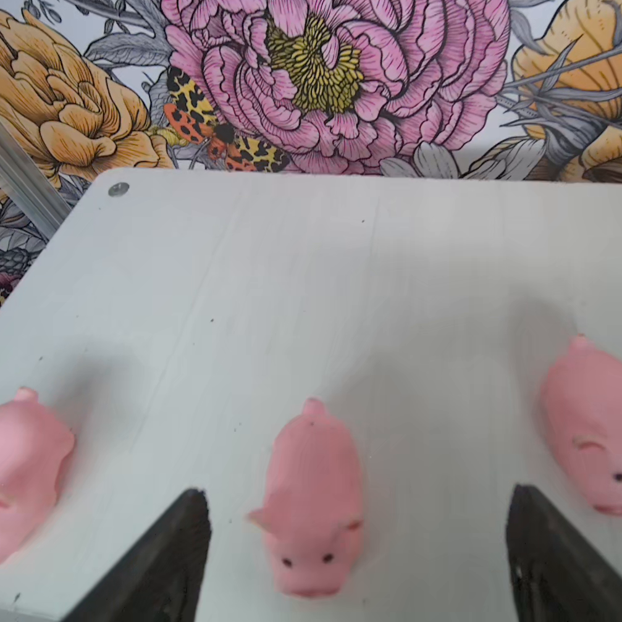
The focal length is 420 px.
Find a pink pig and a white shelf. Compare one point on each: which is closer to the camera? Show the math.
Pink pig: at (313, 497), depth: about 12.0 cm
White shelf: at (355, 265), depth: about 20.0 cm
Depths: 12.0 < 20.0
Closer: pink pig
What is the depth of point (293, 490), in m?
0.121
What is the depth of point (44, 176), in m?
0.642
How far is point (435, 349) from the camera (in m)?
0.171
